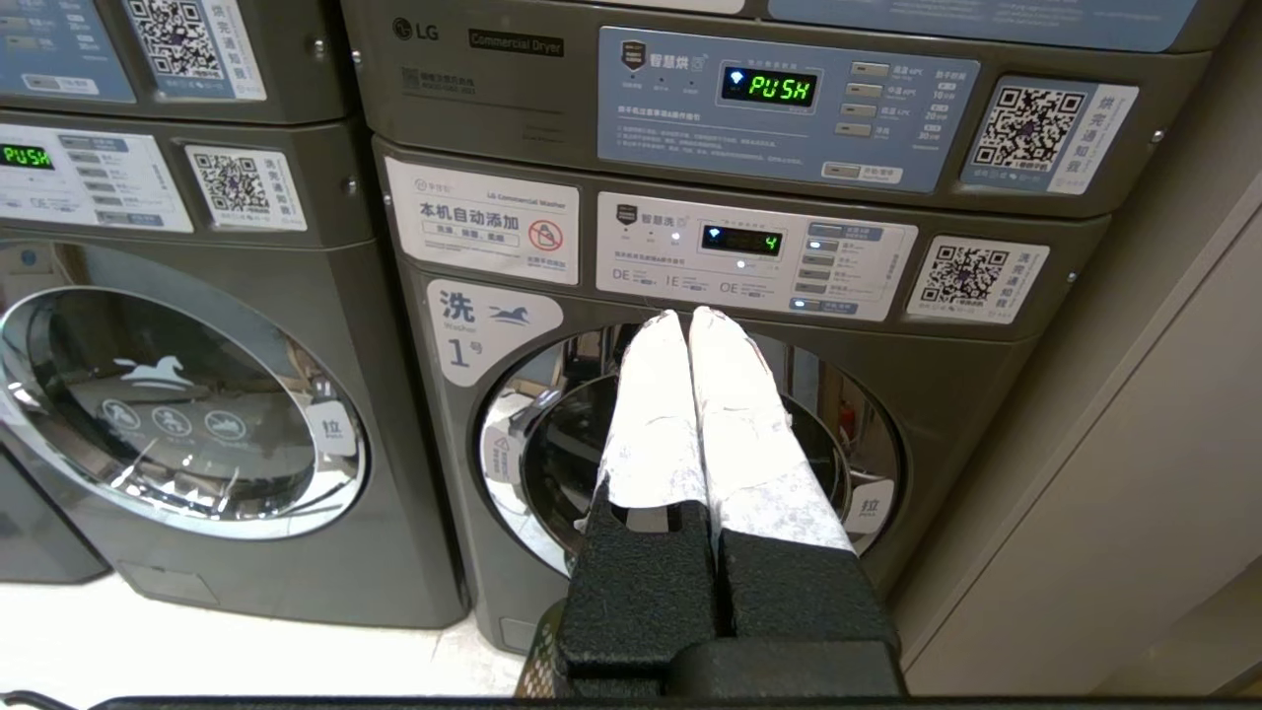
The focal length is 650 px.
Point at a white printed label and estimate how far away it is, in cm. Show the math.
Pixel: (484, 223)
Endpoints: (393, 207), (577, 237)
Apparent size = √((577 - 393)² + (237 - 207)²) = 186 px
Real size ≈ 18.4 cm
Distance from the camera = focal length × real size / apparent size = 650 × 18.4 / 186 = 64.3 cm
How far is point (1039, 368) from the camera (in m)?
0.710
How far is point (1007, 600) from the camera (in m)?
0.870
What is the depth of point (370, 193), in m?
0.676
